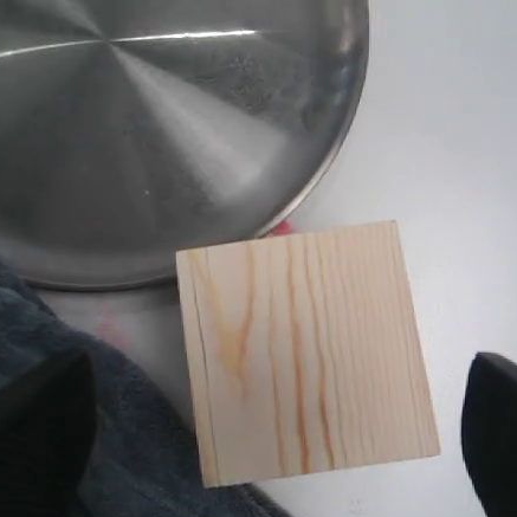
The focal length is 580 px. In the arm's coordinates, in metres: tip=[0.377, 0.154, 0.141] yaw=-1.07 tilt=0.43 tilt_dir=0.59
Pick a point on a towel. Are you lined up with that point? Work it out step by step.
Towel: pixel (135, 479)
Going straight down, the gripper lands at: (281, 376)
Offset right in the image ≈ -0.059 m
Offset up in the image ≈ -0.049 m
Image right, in the arm's axes = (cos(yaw), sin(yaw)) = (cos(-1.07), sin(-1.07)) = (0.480, -0.877)
Image up, in the arm's axes = (-sin(yaw), cos(yaw)) = (0.877, 0.480)
Move = offset right * image right + offset up * image up = -0.059 * (0.480, -0.877) + (-0.049) * (0.877, 0.480) = (-0.071, 0.028) m
New position = tip + move = (0.377, 0.154) + (-0.071, 0.028) = (0.306, 0.182) m
Length of the move = sqrt((-0.071)^2 + 0.028^2) = 0.076 m
Lined up (within 0.02 m)? 0.076 >= 0.02, so no
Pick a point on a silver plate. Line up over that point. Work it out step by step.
Silver plate: pixel (105, 136)
Going straight down, the gripper lands at: (281, 376)
Offset right in the image ≈ -0.088 m
Offset up in the image ≈ 0.104 m
Image right, in the arm's axes = (cos(yaw), sin(yaw)) = (cos(-1.07), sin(-1.07)) = (0.480, -0.877)
Image up, in the arm's axes = (-sin(yaw), cos(yaw)) = (0.877, 0.480)
Move = offset right * image right + offset up * image up = -0.088 * (0.480, -0.877) + 0.104 * (0.877, 0.480) = (0.049, 0.127) m
New position = tip + move = (0.377, 0.154) + (0.049, 0.127) = (0.426, 0.281) m
Length of the move = sqrt(0.049^2 + 0.127^2) = 0.136 m
Lined up before moving (within 0.02 m)? 0.136 >= 0.02, so no
